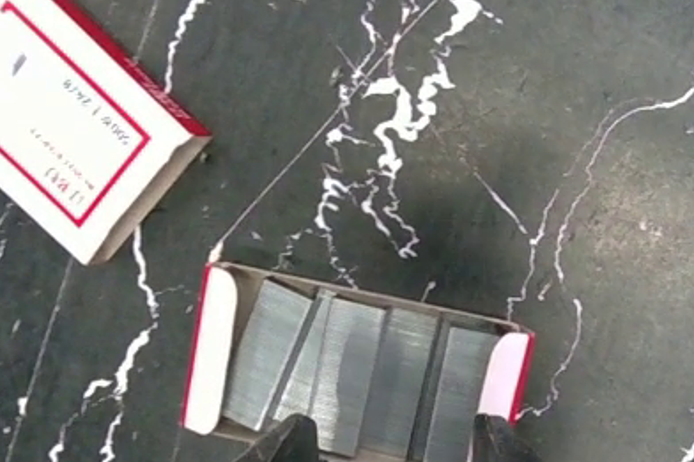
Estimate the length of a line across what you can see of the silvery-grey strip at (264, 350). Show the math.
Physical span ≈ 3.3 cm
Endpoints: (237, 421), (289, 289)
Apparent span = √((289 - 237)² + (421 - 289)²) = 142 px
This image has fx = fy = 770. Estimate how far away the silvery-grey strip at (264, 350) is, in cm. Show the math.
Distance from the camera = focal length × physical span / apparent span = 770 × 3.3 / 142 = 17.9 cm
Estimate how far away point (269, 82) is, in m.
0.170
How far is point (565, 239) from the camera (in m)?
0.171
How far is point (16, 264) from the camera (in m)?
0.182
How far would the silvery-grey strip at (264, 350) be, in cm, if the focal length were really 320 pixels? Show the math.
Distance from the camera = focal length × physical span / apparent span = 320 × 3.3 / 142 = 7.4 cm
